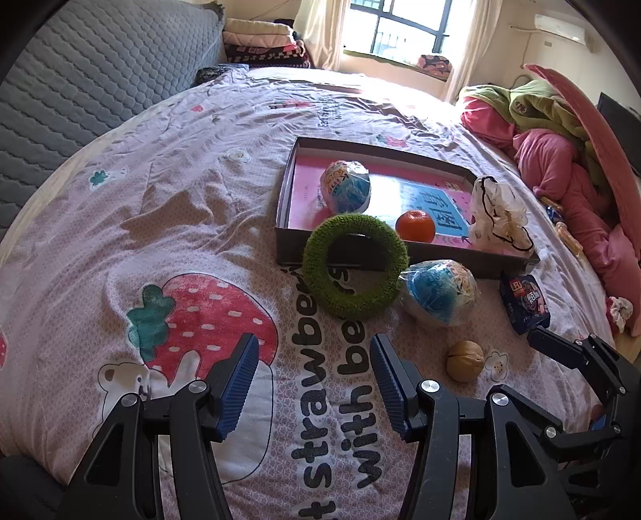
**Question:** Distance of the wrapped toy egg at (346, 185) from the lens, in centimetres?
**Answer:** 21.4 centimetres

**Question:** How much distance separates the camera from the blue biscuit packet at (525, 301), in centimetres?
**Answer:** 17.7 centimetres

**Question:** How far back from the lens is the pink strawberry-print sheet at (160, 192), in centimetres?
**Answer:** 24.0 centimetres

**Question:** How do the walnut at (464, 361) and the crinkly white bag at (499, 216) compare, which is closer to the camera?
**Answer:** the walnut

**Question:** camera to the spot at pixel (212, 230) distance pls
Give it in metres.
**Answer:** 0.231 metres

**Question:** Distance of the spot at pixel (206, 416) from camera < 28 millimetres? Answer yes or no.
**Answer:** no

